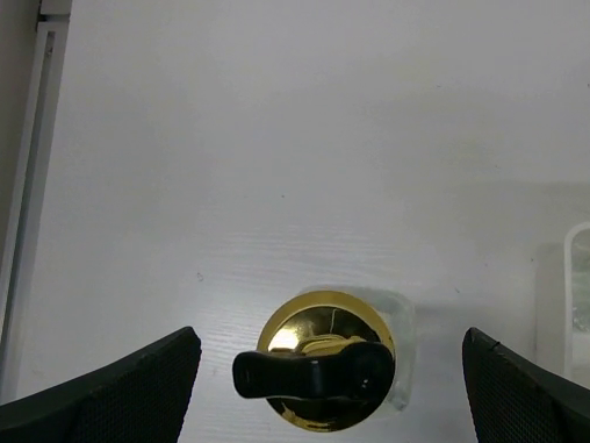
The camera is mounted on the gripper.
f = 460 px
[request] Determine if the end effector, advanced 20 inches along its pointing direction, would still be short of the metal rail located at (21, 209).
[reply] No
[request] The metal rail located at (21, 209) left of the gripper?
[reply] Yes
